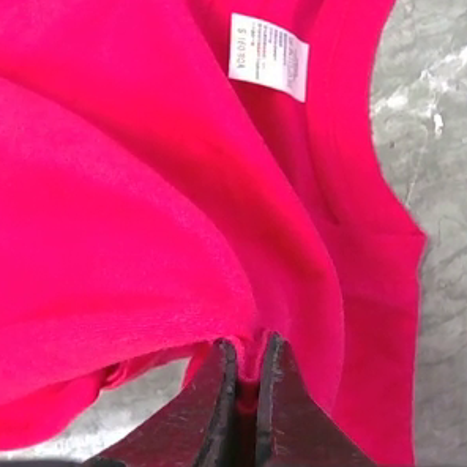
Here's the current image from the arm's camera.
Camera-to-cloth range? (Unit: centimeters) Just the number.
24.9
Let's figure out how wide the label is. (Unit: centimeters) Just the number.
3.3
